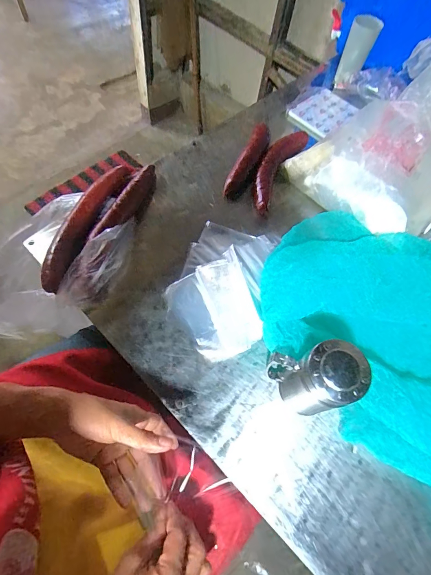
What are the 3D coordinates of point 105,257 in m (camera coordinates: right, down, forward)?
(-0.182, -0.050, 0.533)

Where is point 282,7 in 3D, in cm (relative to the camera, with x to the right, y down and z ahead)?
(25.7, -106.8, 123.3)

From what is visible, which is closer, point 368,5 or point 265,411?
point 265,411

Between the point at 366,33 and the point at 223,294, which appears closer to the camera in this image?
the point at 223,294

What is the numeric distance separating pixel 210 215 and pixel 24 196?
1456 mm

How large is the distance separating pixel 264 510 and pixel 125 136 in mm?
1981

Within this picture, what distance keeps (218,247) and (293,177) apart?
9.44 inches

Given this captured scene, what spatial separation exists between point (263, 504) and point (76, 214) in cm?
54.9

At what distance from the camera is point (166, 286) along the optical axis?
0.57 metres

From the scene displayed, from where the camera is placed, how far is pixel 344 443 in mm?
473

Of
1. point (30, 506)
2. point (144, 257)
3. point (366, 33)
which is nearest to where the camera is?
point (30, 506)

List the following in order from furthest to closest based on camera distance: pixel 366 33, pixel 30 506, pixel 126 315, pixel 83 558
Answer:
pixel 366 33, pixel 126 315, pixel 83 558, pixel 30 506

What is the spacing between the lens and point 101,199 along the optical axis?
24.33 inches

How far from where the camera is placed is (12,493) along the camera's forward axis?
307 mm

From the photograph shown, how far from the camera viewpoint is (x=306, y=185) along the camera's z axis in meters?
0.67

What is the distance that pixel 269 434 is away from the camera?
0.48 meters

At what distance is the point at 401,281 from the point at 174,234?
39.8cm

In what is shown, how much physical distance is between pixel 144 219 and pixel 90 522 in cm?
47.5

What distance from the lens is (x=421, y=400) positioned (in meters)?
0.42

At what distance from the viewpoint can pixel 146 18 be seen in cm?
184.6

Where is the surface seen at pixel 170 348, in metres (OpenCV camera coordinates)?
(-0.072, 0.099, 0.521)

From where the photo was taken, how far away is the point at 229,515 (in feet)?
1.36

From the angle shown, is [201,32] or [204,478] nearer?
[204,478]
